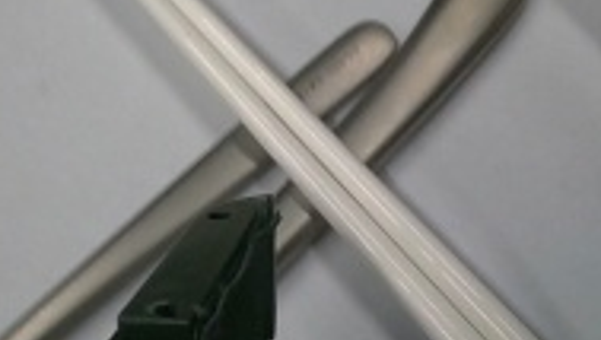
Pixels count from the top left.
When point (370, 322) and point (224, 17) are compared by camera distance, the farther is point (224, 17).
When point (500, 265) and point (46, 100) are compared by camera distance, the farther is point (46, 100).
In this image, the depth of point (507, 204) is roughly 0.130 metres.
The camera is separated from point (449, 163) by 0.137 metres.
Point (535, 100) is at a depth of 0.139 metres.
The 3D distance between point (224, 17) and point (535, 100) comes to 0.075 metres.
